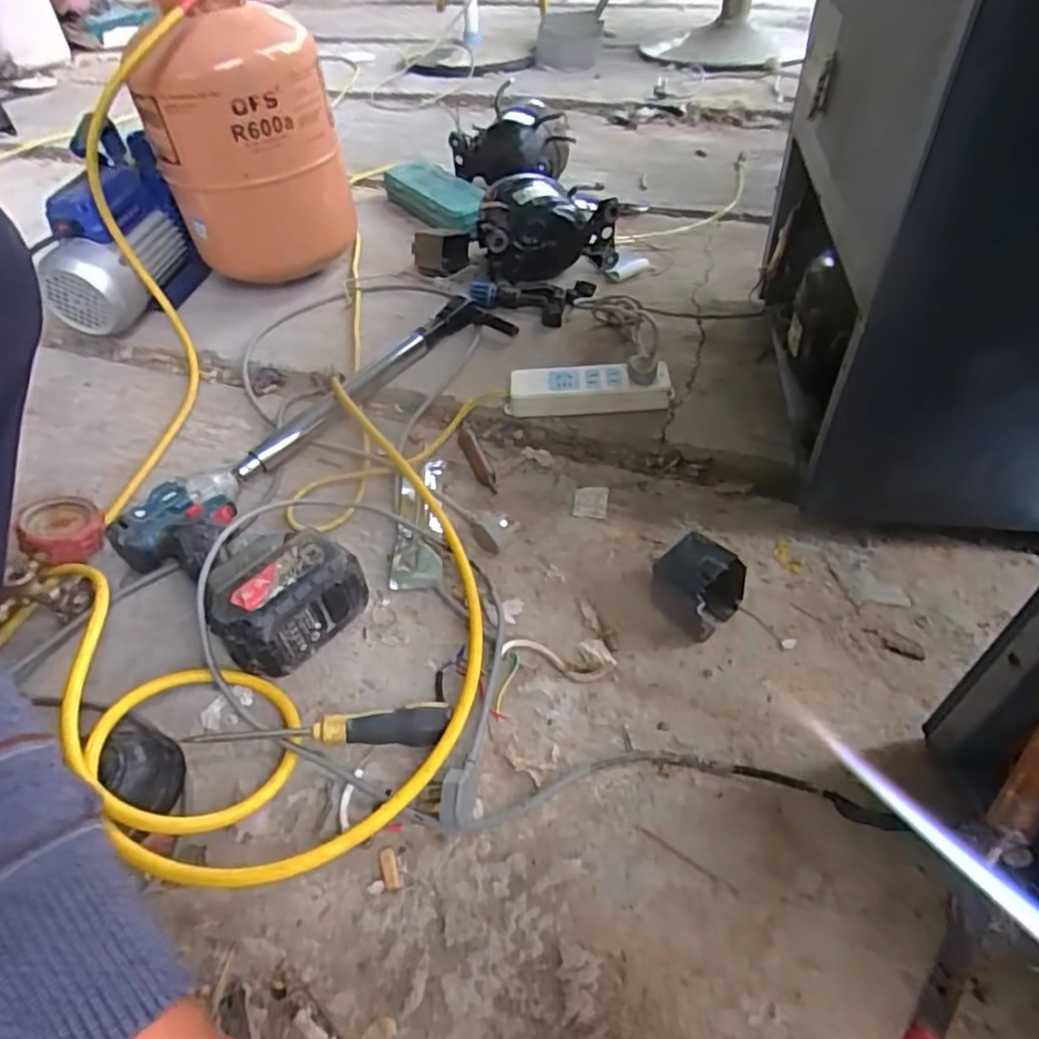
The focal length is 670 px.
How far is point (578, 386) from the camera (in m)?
0.752
